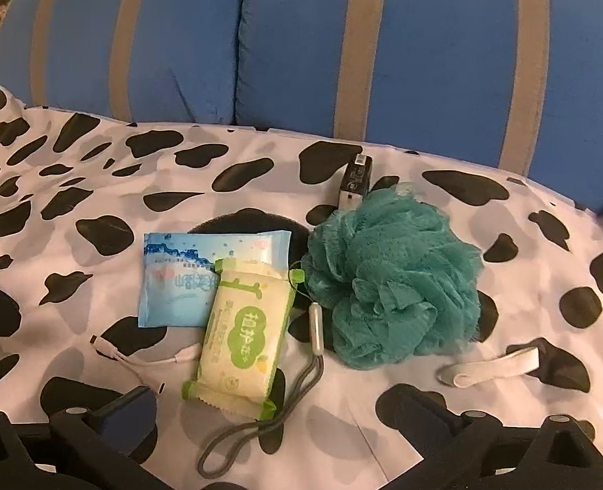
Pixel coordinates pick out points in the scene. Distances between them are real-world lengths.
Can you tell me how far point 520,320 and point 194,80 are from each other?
53.7 cm

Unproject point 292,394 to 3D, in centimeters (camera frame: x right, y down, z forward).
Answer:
(-0.6, 10.1, 25.0)

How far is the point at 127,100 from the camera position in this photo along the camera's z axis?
582 millimetres

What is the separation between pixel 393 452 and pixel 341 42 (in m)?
0.466

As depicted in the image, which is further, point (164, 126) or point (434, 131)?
point (164, 126)

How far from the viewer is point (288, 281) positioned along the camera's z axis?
10.79 inches

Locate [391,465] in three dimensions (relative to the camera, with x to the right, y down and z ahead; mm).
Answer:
(58, 133, 205)

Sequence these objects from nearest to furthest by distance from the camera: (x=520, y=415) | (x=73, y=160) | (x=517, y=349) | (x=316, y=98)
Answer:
(x=520, y=415) → (x=517, y=349) → (x=316, y=98) → (x=73, y=160)

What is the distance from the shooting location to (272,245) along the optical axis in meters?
0.298

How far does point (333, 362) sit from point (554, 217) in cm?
34.4

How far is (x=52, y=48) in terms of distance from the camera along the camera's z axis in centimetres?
55.0

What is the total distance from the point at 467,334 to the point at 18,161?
745 mm

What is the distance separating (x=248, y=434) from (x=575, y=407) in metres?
0.246

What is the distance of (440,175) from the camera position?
1.495 ft

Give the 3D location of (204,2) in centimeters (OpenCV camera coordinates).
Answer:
(-14.2, -38.8, 51.1)

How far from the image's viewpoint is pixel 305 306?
30.5 centimetres

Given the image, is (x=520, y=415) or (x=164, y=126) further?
(x=164, y=126)

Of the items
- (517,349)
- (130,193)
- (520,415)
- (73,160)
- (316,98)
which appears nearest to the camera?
(520,415)

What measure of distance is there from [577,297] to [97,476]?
1.302 ft

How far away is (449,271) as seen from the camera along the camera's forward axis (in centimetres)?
22.6

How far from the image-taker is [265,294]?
266 millimetres

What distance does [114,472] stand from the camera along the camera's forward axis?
0.186ft

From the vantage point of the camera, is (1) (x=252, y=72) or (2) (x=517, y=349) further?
(1) (x=252, y=72)
